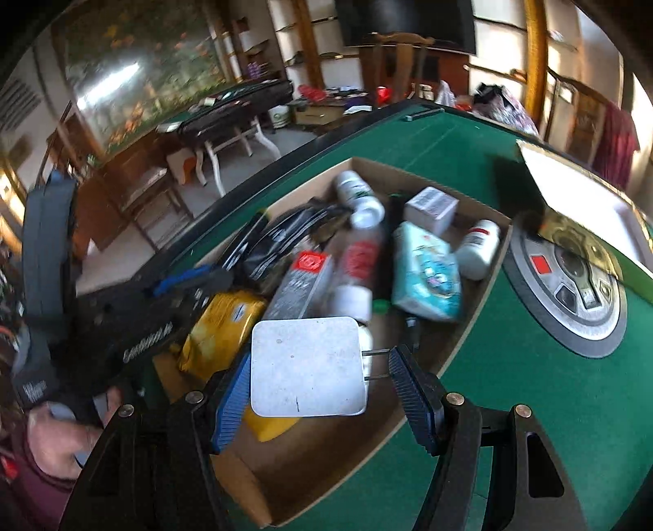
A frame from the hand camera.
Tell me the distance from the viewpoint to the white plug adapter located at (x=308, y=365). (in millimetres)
Approx. 105 millimetres
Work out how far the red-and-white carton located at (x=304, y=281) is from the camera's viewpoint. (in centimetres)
Approx. 18.1 centimetres
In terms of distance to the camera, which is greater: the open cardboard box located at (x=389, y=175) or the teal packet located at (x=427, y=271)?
The open cardboard box
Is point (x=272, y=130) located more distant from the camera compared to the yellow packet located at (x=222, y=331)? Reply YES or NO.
YES
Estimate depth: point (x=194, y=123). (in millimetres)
Approx. 1086 millimetres
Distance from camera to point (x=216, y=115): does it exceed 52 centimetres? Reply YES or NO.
YES
